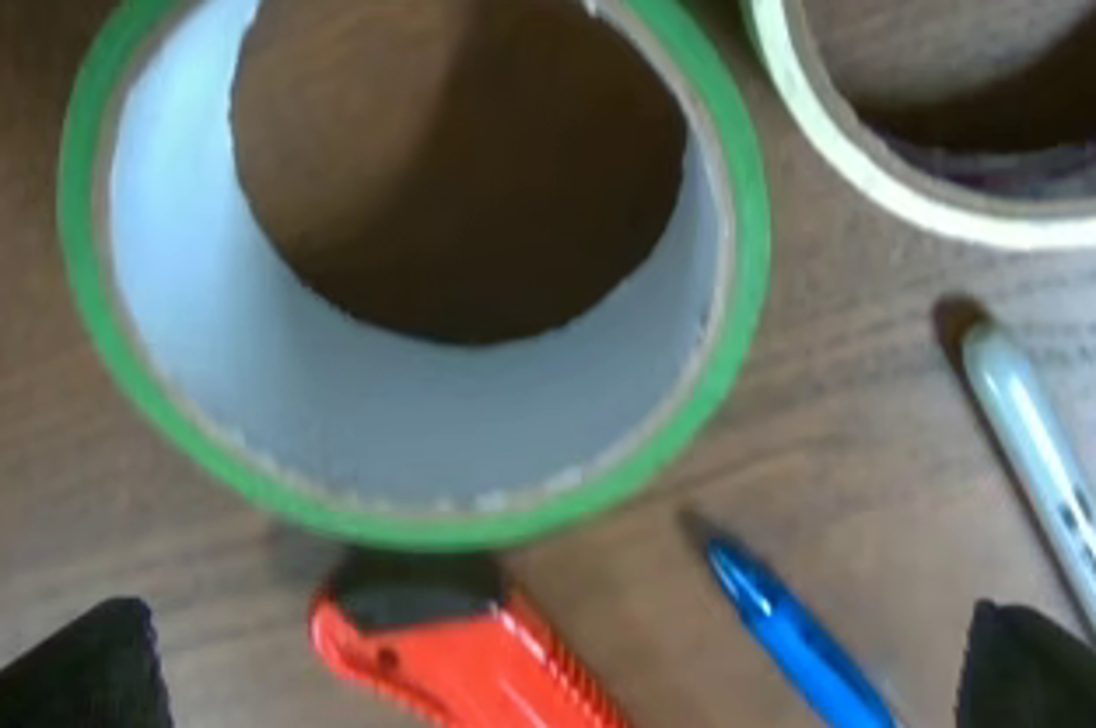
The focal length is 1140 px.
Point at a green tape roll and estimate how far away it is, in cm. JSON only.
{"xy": [414, 442], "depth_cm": 17.0}
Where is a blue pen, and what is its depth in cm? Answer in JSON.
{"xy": [803, 649], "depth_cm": 21.3}
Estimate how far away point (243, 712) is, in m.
0.236
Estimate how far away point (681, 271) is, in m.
0.176
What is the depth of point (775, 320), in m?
0.199
